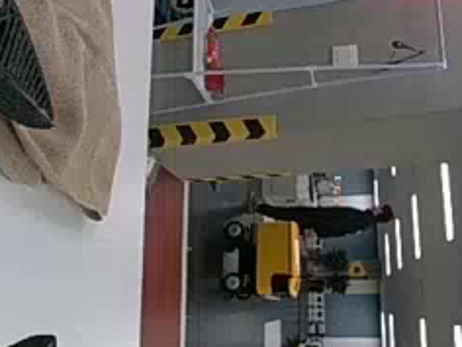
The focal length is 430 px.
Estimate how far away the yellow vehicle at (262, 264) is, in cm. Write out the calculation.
Real span ~ 71.8 cm
Endpoints: (262, 222), (262, 295)
Span in the image = 295 - 222 = 73 px
Depth = focal length * real span / span in the image = 430 * 71.8 / 73 = 422.9 cm
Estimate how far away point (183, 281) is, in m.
3.173
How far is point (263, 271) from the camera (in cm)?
411.6
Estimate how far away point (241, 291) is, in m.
4.233
